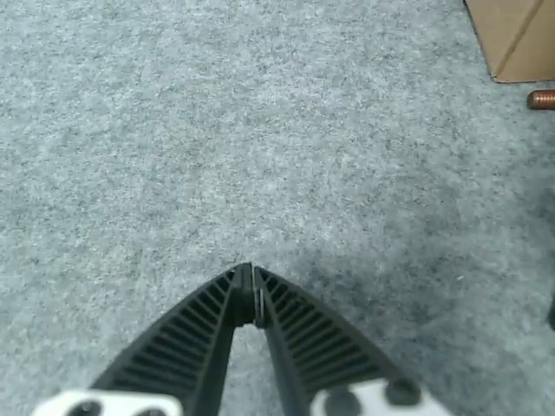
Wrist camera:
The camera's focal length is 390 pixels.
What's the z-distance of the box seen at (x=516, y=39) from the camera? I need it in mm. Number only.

190

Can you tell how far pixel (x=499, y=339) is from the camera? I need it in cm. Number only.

15.7

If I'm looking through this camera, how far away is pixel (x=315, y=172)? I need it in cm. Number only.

19.5

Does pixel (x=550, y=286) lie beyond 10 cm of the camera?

yes

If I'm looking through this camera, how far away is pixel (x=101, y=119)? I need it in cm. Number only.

21.8

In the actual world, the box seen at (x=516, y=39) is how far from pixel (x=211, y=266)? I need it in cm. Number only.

18.3

